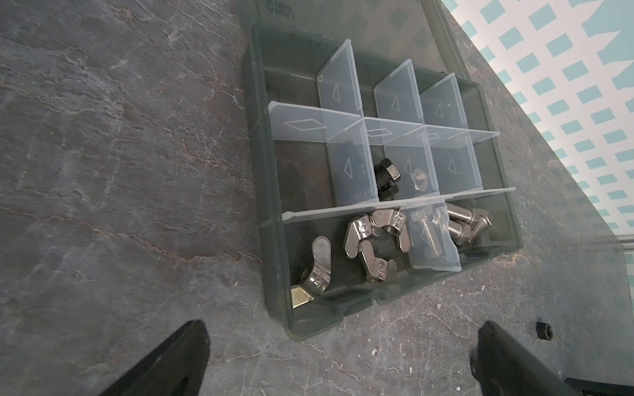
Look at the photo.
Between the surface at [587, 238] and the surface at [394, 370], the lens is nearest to the surface at [394, 370].
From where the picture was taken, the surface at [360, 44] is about 0.302 m away.
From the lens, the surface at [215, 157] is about 0.205 m away.
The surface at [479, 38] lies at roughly 0.474 m from the camera.
